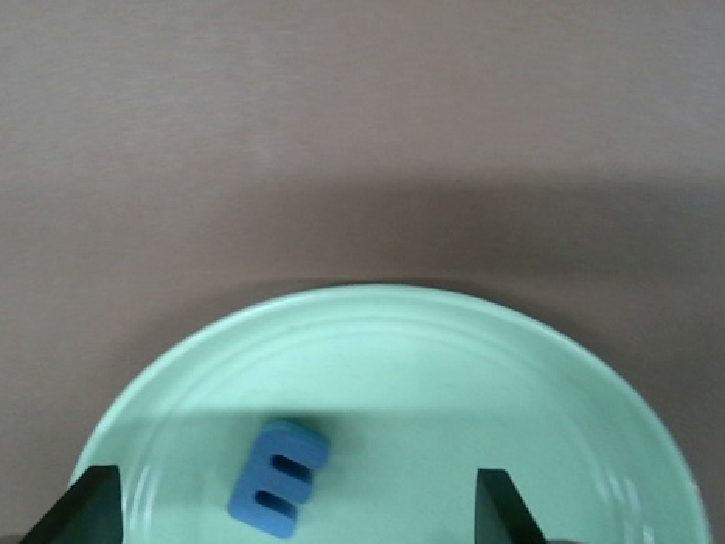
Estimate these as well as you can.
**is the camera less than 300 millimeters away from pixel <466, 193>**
yes

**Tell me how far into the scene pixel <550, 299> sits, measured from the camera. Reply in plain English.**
Its depth is about 192 millimeters.

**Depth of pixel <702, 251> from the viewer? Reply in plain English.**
I'd say 189 millimeters.

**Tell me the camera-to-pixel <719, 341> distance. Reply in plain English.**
Somewhere near 195 millimeters.

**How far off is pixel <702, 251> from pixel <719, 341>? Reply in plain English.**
Somewhere around 30 millimeters.

